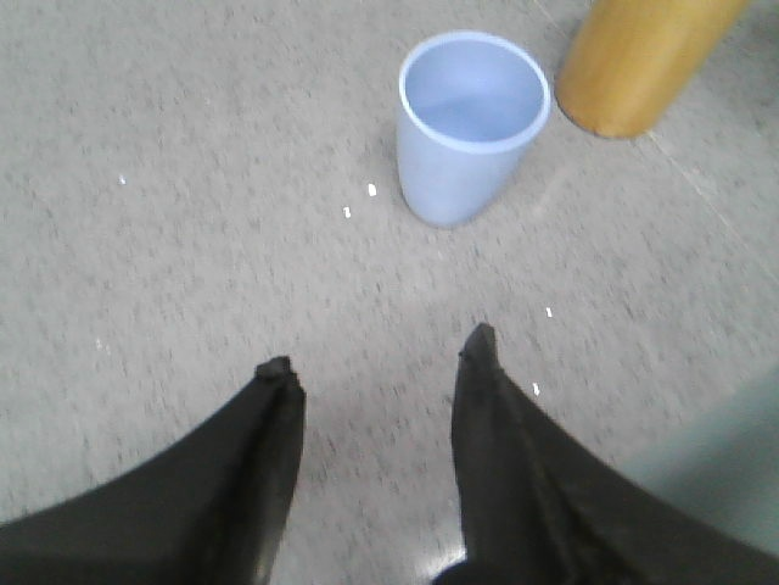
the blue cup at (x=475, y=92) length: 10.6 cm
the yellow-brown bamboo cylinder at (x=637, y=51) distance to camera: 37.1 cm
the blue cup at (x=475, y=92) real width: 7.3 cm
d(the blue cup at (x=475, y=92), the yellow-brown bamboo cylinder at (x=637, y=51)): 10.8 cm
